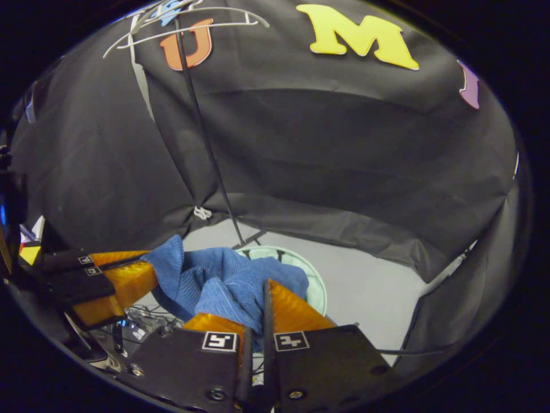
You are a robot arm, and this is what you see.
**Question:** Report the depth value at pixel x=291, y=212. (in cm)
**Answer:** 84.8 centimetres

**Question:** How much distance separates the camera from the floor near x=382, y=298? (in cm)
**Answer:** 68.0 centimetres

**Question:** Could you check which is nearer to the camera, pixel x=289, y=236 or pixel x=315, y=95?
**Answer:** pixel x=315, y=95

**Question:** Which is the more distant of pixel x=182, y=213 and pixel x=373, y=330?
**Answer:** pixel x=182, y=213

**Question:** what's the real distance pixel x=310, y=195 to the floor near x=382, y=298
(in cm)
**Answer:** 69.1 centimetres

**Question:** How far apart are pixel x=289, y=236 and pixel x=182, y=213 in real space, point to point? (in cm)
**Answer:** 66.6 centimetres

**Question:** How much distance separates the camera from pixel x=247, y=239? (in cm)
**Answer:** 90.1 centimetres

